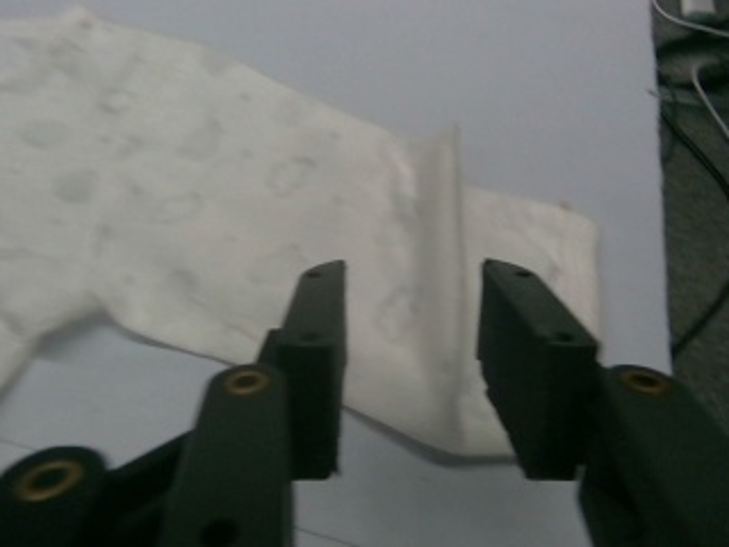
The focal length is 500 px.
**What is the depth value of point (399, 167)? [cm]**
about 17.5 cm

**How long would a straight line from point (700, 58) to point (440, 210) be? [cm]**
about 133.4 cm

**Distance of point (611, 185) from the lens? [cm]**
about 16.8 cm

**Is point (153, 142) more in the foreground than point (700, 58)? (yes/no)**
yes

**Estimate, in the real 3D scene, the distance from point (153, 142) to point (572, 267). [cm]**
about 15.6 cm

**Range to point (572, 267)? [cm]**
about 15.0 cm

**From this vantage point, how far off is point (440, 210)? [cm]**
about 16.3 cm

